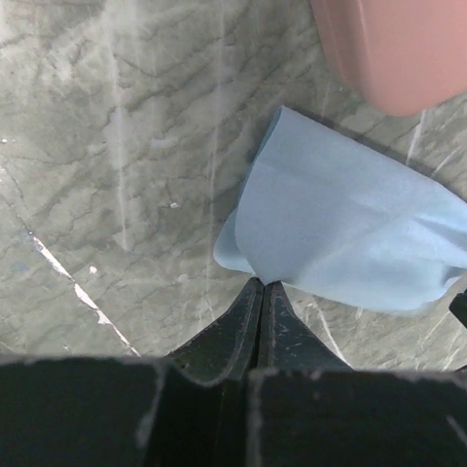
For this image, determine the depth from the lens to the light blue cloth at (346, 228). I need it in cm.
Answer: 15.7
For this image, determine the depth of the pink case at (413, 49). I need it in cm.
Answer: 10.3
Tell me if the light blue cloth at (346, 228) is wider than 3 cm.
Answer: Yes.
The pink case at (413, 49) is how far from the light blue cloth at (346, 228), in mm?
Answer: 69
